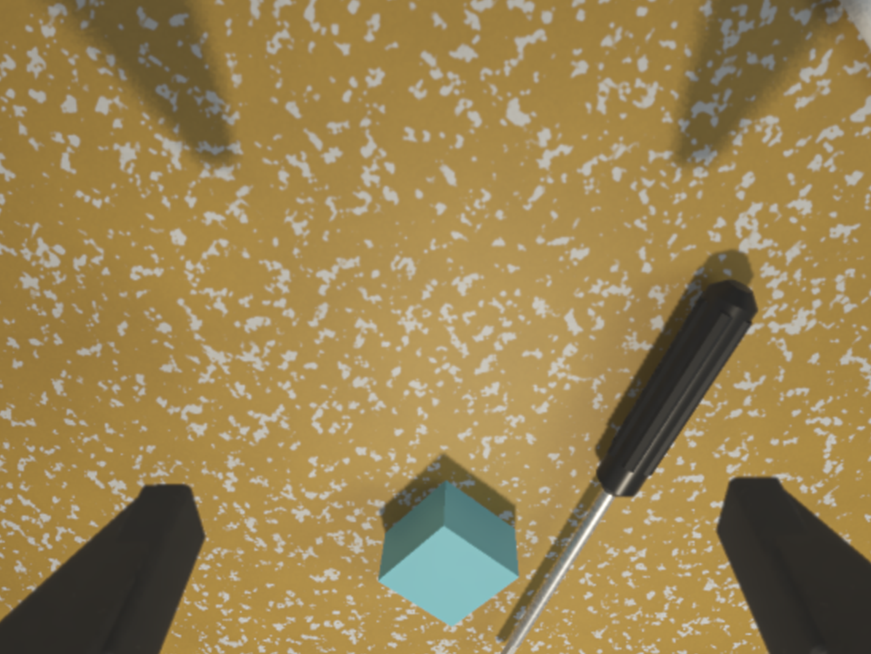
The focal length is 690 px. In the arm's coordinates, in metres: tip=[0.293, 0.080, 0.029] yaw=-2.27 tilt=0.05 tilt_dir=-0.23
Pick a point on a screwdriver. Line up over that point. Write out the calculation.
Screwdriver: at (655, 419)
Where the gripper would land: (463, 322)
Gap right in the picture ≈ 0.041 m
Gap up in the picture ≈ -0.018 m
Picture right, in the arm's axes = (cos(yaw), sin(yaw)) = (cos(-2.27), sin(-2.27)) = (-0.644, -0.765)
Picture up, in the arm's axes = (-sin(yaw), cos(yaw)) = (0.765, -0.644)
Move = gap right * picture right + gap up * picture up = 0.041 * (-0.644, -0.765) + (-0.018) * (0.765, -0.644) = (-0.040, -0.020) m
Goal = tip + move = (0.293, 0.080) + (-0.040, -0.020) = (0.253, 0.060) m
Length of the move = sqrt((-0.040)^2 + (-0.020)^2) = 0.045 m
Lined up already (within 0.02 m)? 0.045 >= 0.02, so no
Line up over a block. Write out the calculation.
Block: at (449, 554)
Where the gripper would land: (463, 322)
Gap right in the picture ≈ -0.004 m
Gap up in the picture ≈ -0.053 m
Picture right, in the arm's axes = (cos(yaw), sin(yaw)) = (cos(-2.27), sin(-2.27)) = (-0.644, -0.765)
Picture up, in the arm's axes = (-sin(yaw), cos(yaw)) = (0.765, -0.644)
Move = gap right * picture right + gap up * picture up = -0.004 * (-0.644, -0.765) + (-0.053) * (0.765, -0.644) = (-0.038, 0.037) m
Goal = tip + move = (0.293, 0.080) + (-0.038, 0.037) = (0.255, 0.117) m
Length of the move = sqrt((-0.038)^2 + 0.037^2) = 0.053 m
Lined up already (within 0.02 m)? 0.053 >= 0.02, so no
